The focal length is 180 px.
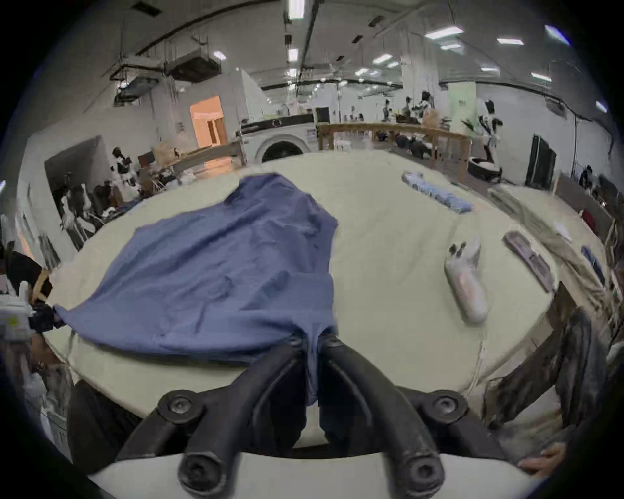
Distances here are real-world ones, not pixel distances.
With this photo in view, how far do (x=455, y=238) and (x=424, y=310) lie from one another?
0.641ft

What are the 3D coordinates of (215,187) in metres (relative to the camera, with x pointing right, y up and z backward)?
(-0.424, 0.274, -0.714)

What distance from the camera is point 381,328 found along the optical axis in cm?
18.3

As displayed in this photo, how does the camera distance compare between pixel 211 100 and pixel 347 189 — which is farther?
pixel 211 100

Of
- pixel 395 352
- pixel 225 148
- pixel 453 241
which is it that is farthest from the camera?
pixel 225 148

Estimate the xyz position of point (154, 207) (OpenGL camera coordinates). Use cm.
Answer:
(-78.7, 21.0, -68.7)

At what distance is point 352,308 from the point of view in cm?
20.7

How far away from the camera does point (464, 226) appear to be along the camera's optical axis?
313 mm

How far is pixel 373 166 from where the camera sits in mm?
668

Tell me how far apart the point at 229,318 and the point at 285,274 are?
99 millimetres

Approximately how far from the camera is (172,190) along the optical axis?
0.937m

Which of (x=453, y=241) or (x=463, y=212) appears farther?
(x=463, y=212)

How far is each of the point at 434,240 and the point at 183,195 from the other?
3.242 feet

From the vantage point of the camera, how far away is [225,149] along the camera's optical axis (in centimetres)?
134.5

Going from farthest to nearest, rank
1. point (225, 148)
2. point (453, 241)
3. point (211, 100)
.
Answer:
point (211, 100) → point (225, 148) → point (453, 241)

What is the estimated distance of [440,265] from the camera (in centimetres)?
24.1

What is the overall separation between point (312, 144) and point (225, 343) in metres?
1.504

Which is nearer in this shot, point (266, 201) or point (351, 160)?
point (266, 201)

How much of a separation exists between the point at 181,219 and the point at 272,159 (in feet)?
3.803

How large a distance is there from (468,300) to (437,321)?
48mm

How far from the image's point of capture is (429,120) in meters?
1.572

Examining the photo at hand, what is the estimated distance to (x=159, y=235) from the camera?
37.6cm

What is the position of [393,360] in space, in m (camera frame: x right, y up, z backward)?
(0.082, -0.112, -0.153)
